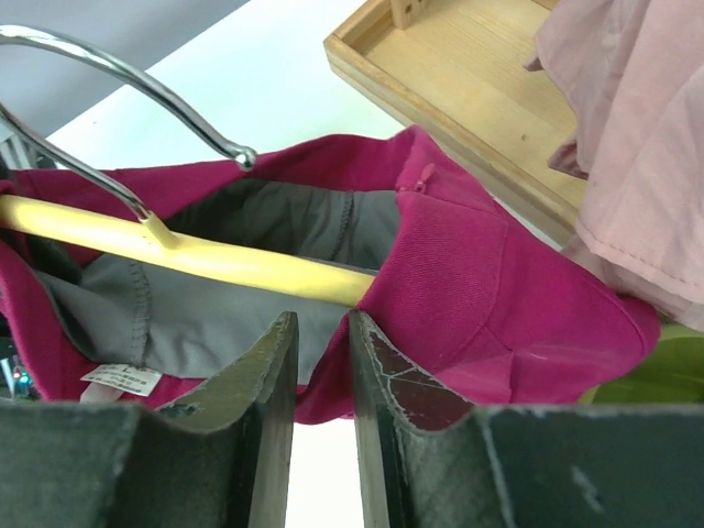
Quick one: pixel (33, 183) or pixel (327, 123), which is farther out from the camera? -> Pixel (327, 123).
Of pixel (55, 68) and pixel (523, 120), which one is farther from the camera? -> Pixel (55, 68).
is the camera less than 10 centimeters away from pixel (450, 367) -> No.
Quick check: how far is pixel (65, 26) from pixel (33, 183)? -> 50.7 centimeters.
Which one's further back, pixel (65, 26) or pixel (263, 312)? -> Pixel (65, 26).
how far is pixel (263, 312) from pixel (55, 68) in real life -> 62.5 centimeters.
